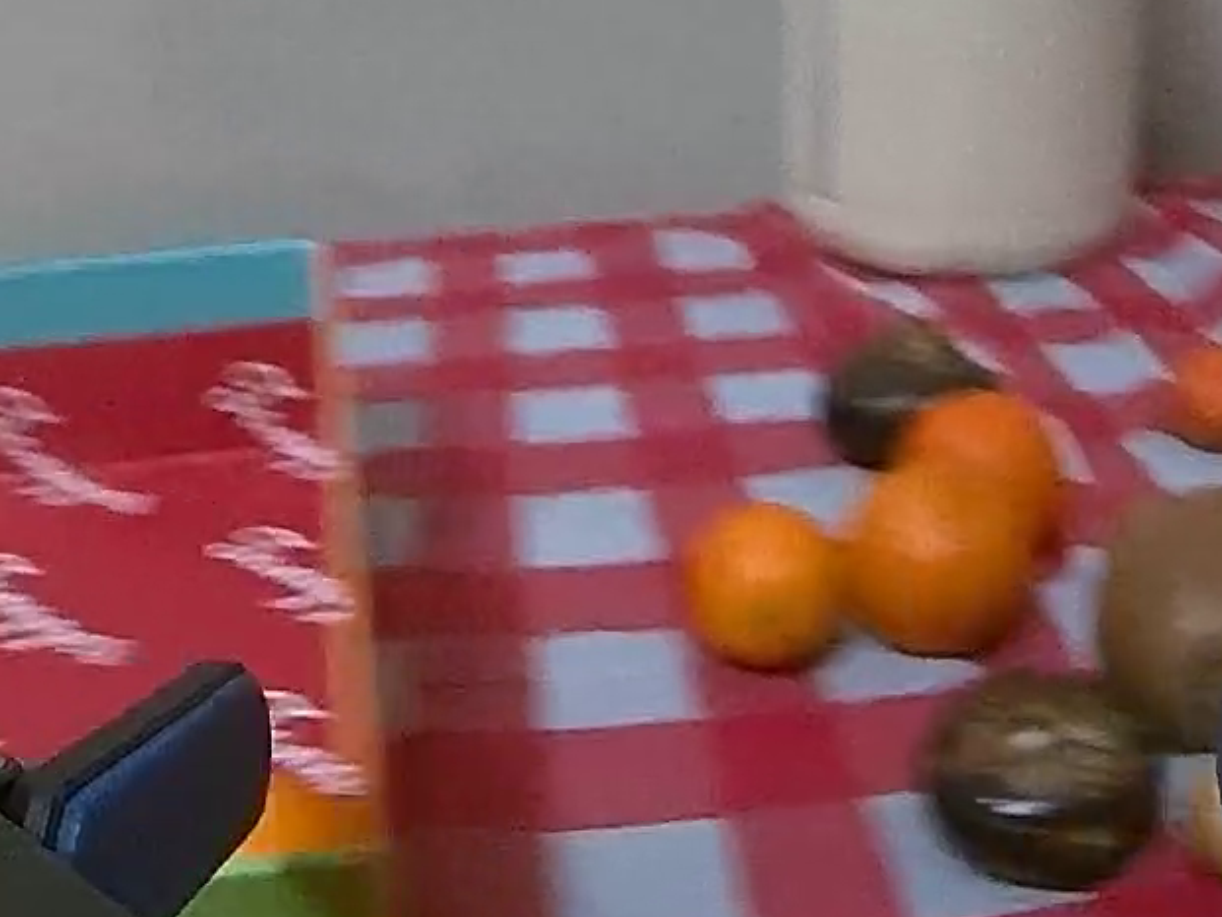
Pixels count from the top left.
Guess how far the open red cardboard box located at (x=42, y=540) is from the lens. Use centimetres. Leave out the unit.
32.0

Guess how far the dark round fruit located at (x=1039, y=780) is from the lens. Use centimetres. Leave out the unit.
21.9

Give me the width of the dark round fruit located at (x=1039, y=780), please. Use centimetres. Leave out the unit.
3.8

